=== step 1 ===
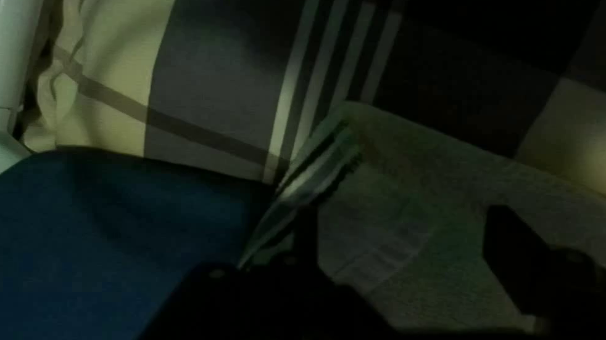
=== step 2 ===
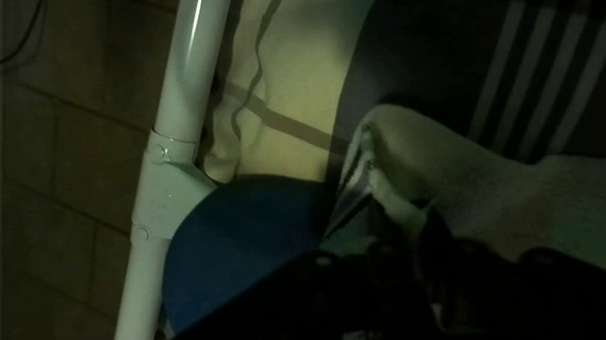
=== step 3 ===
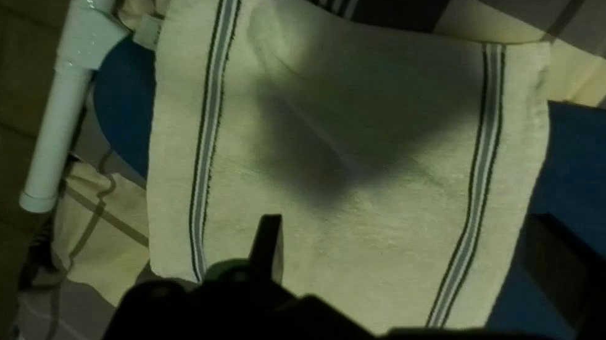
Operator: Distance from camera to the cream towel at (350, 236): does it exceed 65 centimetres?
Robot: no
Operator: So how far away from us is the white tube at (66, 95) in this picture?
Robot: around 43 centimetres
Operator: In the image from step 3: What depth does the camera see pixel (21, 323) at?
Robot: around 56 centimetres
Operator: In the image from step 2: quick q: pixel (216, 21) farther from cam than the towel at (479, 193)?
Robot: yes
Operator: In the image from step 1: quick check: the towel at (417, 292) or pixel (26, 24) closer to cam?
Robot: the towel at (417, 292)
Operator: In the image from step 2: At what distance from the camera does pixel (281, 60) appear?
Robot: around 23 centimetres
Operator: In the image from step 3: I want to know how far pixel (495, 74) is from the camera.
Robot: around 31 centimetres
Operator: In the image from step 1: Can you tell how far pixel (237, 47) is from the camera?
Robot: around 18 centimetres
